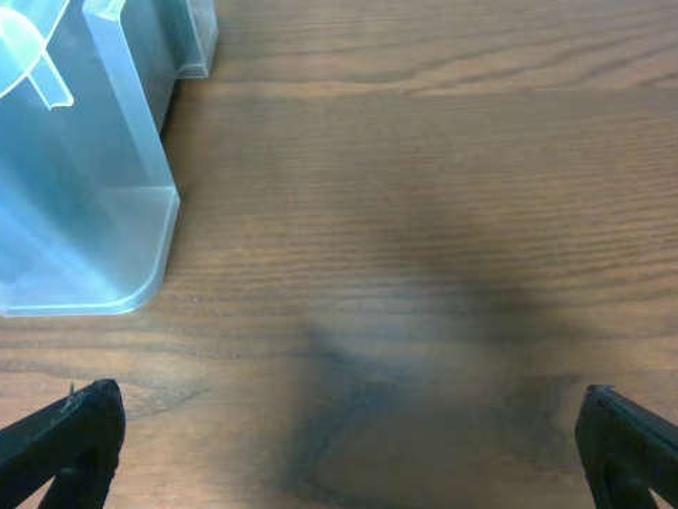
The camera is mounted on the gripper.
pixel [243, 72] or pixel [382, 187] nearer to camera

pixel [382, 187]

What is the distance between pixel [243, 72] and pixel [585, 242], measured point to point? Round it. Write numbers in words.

twenty-three centimetres

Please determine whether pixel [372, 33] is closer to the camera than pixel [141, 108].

nope

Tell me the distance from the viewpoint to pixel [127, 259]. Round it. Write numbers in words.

twenty-one centimetres

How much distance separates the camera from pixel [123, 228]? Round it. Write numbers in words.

twenty-one centimetres

